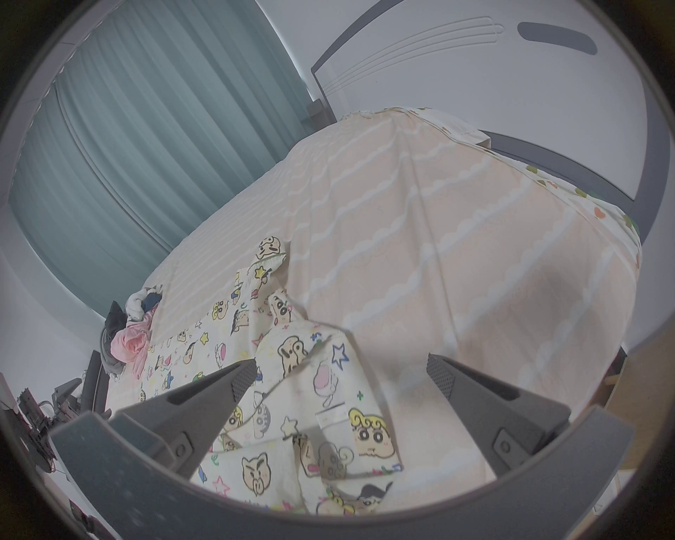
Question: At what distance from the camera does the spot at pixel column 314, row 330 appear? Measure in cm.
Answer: 18.3 centimeters.

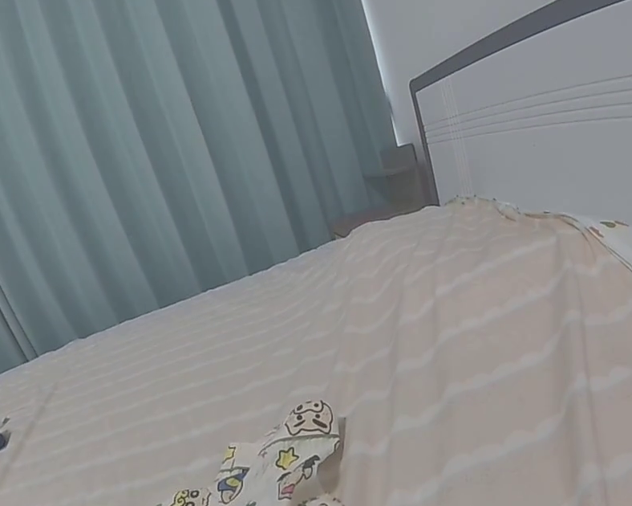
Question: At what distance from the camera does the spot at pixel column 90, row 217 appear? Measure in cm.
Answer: 155.0 centimeters.

